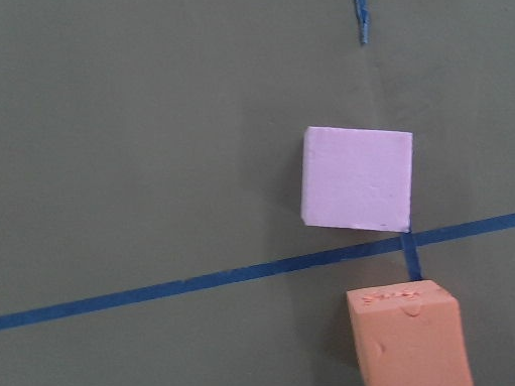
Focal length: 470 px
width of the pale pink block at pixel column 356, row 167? 6.4 cm
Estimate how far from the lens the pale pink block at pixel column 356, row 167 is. 28.1 cm
